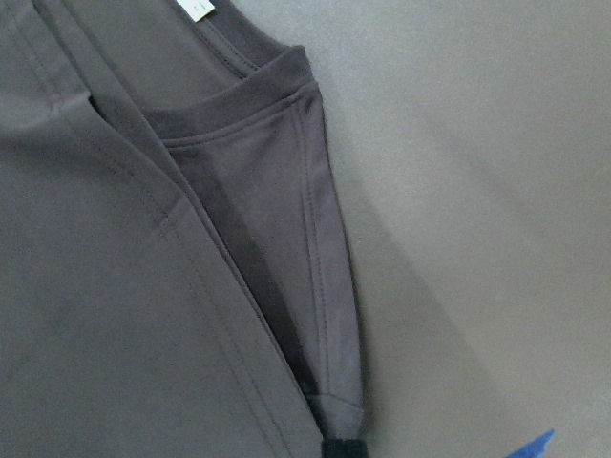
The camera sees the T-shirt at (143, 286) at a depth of 22.6 centimetres.
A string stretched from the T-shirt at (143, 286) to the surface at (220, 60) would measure 12.0 centimetres.
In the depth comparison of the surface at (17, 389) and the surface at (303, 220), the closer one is the surface at (303, 220).
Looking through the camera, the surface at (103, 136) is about 22.6 centimetres away.
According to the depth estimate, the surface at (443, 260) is 19.2 centimetres from the camera.
